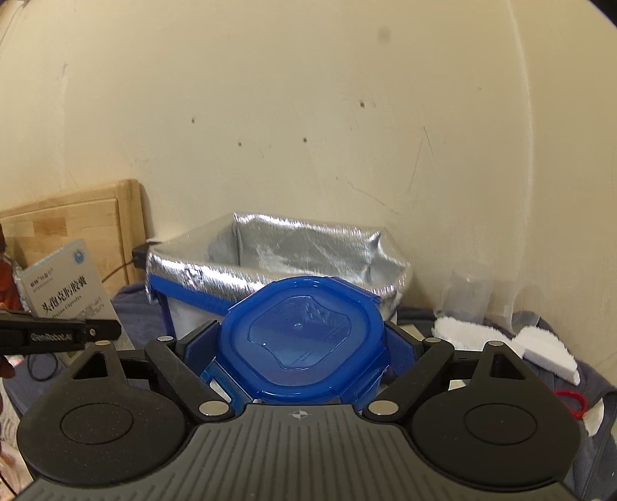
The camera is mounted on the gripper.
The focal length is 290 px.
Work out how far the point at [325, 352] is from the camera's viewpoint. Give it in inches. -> about 4.7 in
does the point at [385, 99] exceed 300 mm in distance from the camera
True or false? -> true
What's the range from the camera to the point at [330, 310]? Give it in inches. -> about 5.5 in
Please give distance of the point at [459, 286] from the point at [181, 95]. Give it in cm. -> about 60.9 cm
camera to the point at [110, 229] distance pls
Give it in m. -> about 0.553 m
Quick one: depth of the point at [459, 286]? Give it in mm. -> about 356 mm
